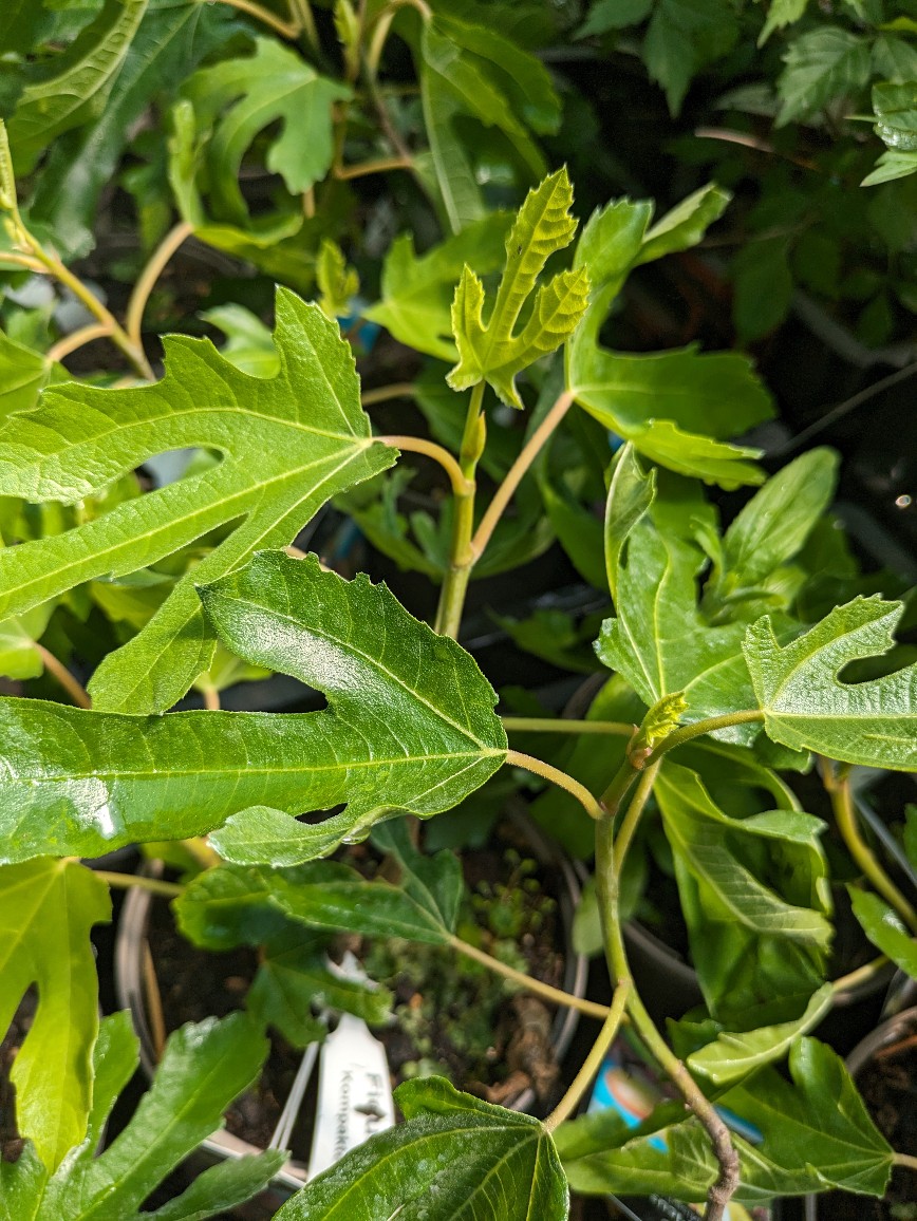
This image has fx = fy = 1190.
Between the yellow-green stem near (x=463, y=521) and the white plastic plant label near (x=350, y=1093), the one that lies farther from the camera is the white plastic plant label.
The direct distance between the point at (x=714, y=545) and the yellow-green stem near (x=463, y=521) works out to 9.7 cm.
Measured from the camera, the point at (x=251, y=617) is 27.9 cm away.
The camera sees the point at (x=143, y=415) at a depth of 31.4 cm.
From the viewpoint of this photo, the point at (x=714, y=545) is 39.1 cm away.
